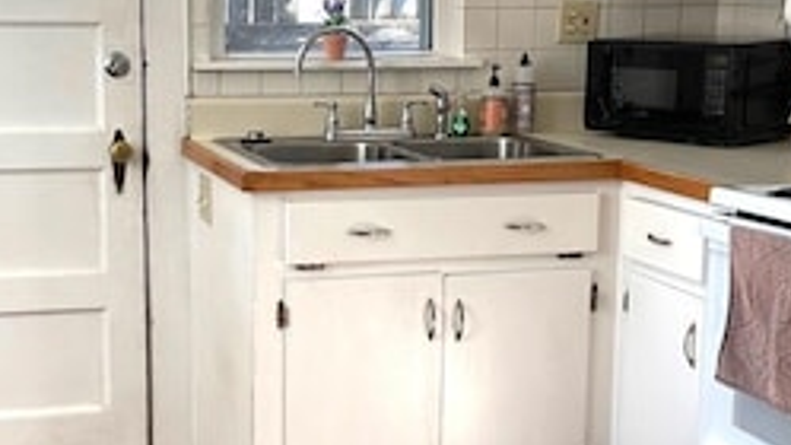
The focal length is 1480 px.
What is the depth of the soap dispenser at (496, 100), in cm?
381.6
